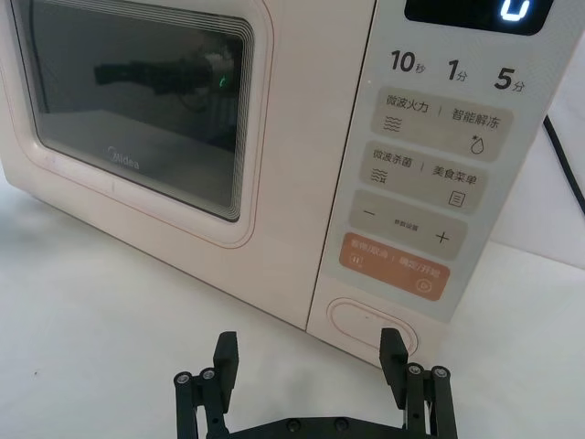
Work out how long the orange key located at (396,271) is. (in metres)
0.058 m.
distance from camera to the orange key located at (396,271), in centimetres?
19.7 cm.
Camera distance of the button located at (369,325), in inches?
8.6 in.
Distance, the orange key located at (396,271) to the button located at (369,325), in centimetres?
4.4 cm.
